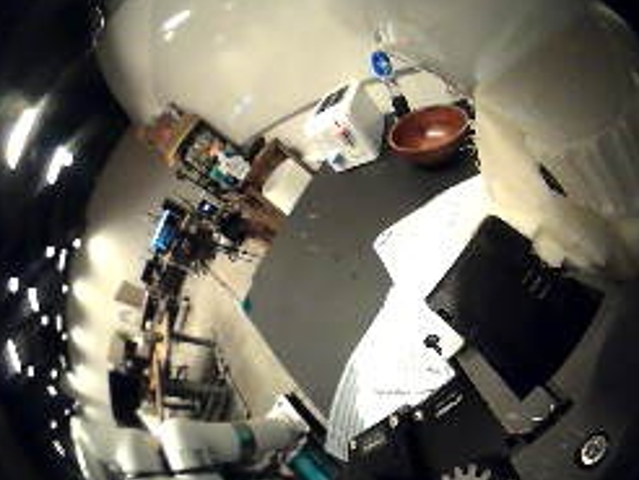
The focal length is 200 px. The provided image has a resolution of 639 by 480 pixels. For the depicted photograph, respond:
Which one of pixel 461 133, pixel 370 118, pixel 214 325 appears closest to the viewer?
pixel 461 133

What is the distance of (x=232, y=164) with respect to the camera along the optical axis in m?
1.176

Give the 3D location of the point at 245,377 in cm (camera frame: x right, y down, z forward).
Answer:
(-77.7, 131.6, 162.4)

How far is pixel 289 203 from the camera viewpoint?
3.921ft

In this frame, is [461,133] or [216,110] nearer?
[461,133]

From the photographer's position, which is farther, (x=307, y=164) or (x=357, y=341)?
(x=307, y=164)

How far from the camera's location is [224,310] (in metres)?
2.493

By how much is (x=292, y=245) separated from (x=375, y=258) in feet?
1.007

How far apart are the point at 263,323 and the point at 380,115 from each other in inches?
30.77

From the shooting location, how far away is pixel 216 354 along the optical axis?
2.055 metres

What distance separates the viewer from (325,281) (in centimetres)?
46.0

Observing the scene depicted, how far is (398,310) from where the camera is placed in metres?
0.297

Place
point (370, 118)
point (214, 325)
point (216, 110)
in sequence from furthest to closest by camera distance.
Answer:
point (214, 325), point (216, 110), point (370, 118)

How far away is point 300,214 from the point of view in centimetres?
68.7

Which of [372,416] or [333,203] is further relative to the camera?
[333,203]

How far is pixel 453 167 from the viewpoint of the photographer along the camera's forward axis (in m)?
0.368

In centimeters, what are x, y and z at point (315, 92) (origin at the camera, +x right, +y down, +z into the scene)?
(-4.4, -71.1, 82.2)

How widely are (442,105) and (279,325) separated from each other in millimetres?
698

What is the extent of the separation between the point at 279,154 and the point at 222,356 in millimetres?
2260

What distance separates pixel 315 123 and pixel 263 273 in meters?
0.500

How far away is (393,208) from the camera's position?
42.8 centimetres

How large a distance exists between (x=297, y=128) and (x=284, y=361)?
1.250 meters

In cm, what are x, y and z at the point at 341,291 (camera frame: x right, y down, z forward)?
(4.6, 11.2, 41.4)
